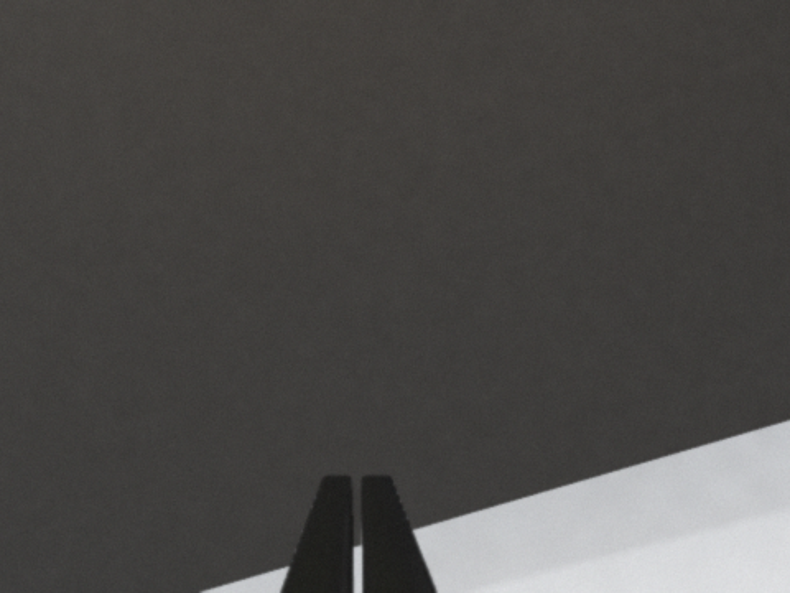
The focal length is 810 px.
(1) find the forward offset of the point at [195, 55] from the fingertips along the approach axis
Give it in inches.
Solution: I'd say 9.9in.
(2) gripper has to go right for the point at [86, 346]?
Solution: No.
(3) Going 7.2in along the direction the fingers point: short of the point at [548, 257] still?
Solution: Yes.
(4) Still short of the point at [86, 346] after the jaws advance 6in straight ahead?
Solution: Yes.
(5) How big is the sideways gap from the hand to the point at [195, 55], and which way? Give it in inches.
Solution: Best guess: 2.4in to the left.
